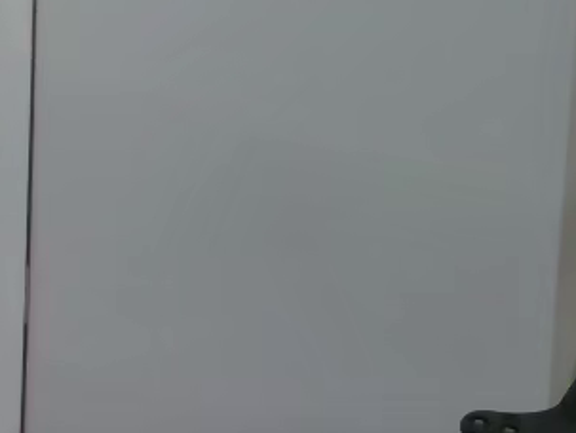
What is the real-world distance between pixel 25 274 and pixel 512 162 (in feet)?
1.195

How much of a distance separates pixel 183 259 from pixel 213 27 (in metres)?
0.170

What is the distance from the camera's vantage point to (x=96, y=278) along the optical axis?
0.864m

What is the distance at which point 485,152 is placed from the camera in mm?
816

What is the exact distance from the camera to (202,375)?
2.807 ft

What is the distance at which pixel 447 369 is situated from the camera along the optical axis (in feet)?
2.717

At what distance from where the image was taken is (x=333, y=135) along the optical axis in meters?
0.831

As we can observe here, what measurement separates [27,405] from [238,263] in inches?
7.55

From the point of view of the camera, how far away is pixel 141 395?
864 millimetres

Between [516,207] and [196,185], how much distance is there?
0.231m

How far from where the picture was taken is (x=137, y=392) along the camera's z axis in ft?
2.835

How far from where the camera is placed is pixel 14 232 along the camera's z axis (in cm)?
84.8

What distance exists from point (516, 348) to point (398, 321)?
0.285 feet

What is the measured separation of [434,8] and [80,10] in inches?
10.03

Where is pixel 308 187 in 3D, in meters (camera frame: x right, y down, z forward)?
(0.015, -0.021, 0.836)

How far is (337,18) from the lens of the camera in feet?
2.710

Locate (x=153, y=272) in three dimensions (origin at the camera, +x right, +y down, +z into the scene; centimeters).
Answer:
(-9.9, 4.1, 85.7)

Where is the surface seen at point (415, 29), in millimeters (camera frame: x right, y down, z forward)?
(90, -133, 818)
